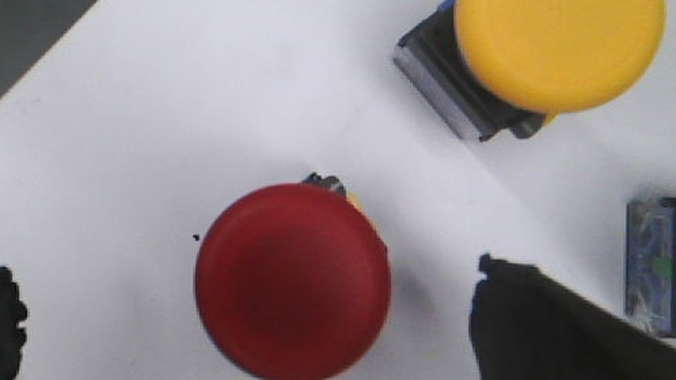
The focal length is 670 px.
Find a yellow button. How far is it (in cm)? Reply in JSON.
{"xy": [559, 4], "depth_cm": 12.8}
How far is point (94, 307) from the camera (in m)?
0.21
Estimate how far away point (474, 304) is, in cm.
11.8
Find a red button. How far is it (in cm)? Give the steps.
Pixel: (291, 263)
Edges: (196, 284), (390, 284)
Apparent size = 390 - 196 = 194 px
True size: about 3.8 cm
Distance from the camera = focal length * true size / apparent size = 670 * 3.8 / 194 = 13.1 cm
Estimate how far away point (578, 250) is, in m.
0.20
